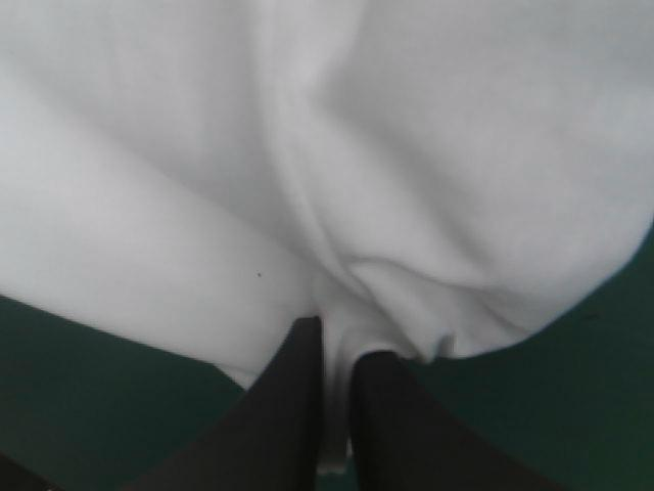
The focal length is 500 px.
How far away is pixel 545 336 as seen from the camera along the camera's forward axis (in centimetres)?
12.4

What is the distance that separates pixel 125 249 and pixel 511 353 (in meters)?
0.111

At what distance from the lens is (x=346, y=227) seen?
0.407ft

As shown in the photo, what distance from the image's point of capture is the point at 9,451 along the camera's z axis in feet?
0.756

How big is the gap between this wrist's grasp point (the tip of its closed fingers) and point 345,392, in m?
0.014

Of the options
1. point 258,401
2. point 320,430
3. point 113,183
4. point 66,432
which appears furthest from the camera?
point 66,432

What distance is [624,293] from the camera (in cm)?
11.4

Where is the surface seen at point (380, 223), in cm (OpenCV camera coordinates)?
(1.3, 0.1, 12.3)

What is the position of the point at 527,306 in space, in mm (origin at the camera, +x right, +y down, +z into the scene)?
(47, 20, 120)

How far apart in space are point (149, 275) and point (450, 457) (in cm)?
10.8

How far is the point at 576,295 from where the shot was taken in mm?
117

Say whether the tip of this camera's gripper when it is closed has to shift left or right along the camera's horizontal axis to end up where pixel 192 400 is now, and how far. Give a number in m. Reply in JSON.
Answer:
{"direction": "left", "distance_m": 0.048}

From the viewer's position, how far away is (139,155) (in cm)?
14.4

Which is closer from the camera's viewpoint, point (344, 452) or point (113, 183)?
point (344, 452)

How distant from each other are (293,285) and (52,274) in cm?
7.8

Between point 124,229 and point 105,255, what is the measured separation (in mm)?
10

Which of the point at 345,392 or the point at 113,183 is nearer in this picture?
the point at 345,392

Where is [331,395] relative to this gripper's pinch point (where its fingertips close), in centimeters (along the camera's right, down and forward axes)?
(0.0, 0.6, -1.3)

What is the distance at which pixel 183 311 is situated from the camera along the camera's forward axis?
14.8 centimetres

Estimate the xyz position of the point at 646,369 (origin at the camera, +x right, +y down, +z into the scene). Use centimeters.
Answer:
(7.4, 3.5, 11.8)

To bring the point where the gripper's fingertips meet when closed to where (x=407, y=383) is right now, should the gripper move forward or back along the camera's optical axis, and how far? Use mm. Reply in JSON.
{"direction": "back", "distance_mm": 34}

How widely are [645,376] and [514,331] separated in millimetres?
30

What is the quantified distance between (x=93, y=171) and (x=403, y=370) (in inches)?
4.22

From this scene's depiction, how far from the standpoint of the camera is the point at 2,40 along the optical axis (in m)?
0.142

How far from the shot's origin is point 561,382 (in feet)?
0.417

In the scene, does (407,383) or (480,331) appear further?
(480,331)

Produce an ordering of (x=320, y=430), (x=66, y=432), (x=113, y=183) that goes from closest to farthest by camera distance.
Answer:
1. (x=320, y=430)
2. (x=113, y=183)
3. (x=66, y=432)
